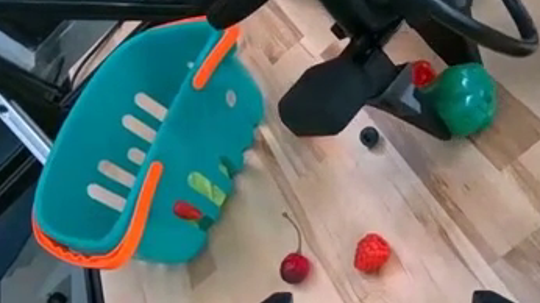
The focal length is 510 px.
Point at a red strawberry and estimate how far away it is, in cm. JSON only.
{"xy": [373, 249], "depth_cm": 34.6}
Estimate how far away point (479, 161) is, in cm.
34.8
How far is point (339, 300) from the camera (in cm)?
36.0
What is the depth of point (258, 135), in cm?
47.8
